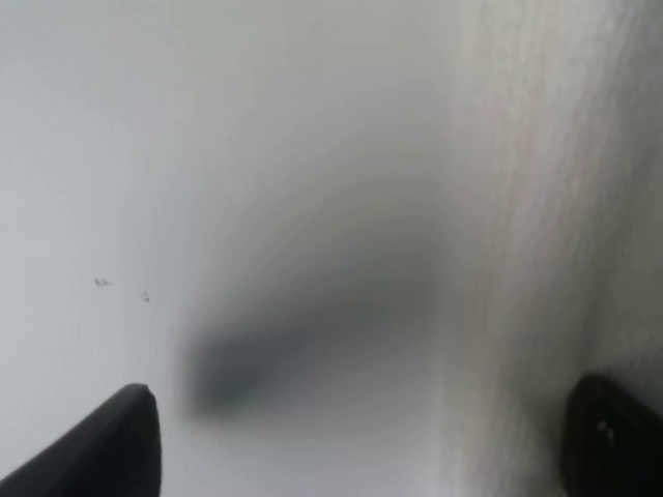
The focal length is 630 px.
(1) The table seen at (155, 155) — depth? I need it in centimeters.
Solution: 12.0 centimeters.
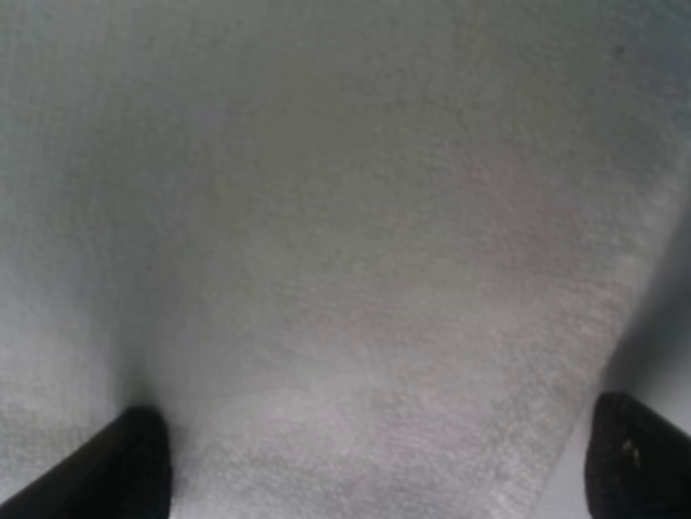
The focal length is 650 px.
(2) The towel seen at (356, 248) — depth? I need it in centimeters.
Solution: 10.7 centimeters.
